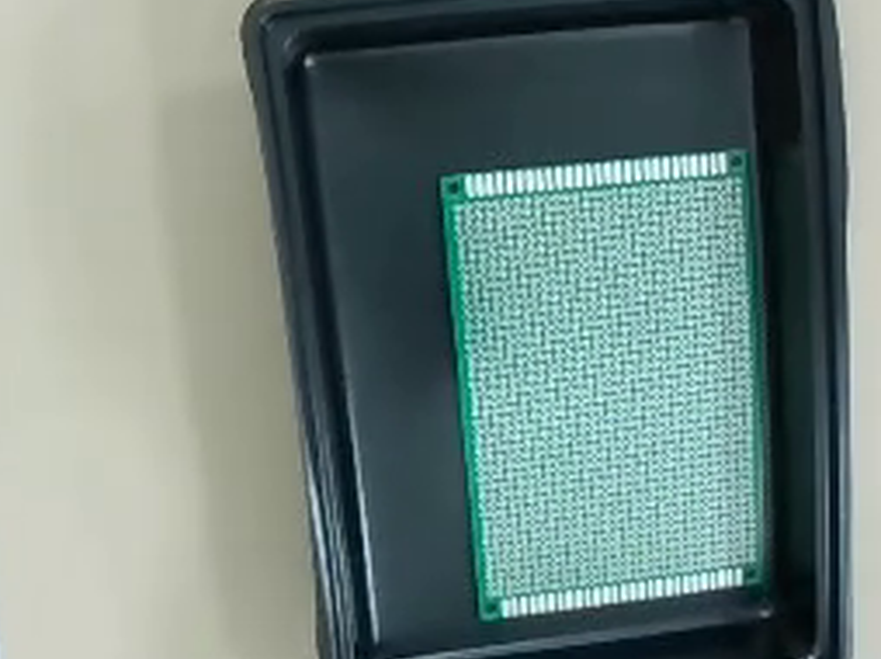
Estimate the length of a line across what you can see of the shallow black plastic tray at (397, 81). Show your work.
Real span ≈ 13.4 cm
Opposite edges: (295, 377), (846, 311)
Span in pixels = sqrt((846 - 295)^2 + (377 - 311)^2) = 555 px
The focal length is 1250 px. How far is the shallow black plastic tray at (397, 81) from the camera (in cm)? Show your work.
Depth = focal length * real span / span in pixels = 1250 * 13.4 / 555 = 30.2 cm
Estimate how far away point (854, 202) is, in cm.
31.4
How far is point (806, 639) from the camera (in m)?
0.316
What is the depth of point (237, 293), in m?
0.314
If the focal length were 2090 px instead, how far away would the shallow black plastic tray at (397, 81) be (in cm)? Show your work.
Depth = focal length * real span / span in pixels = 2090 * 13.4 / 555 = 50.5 cm
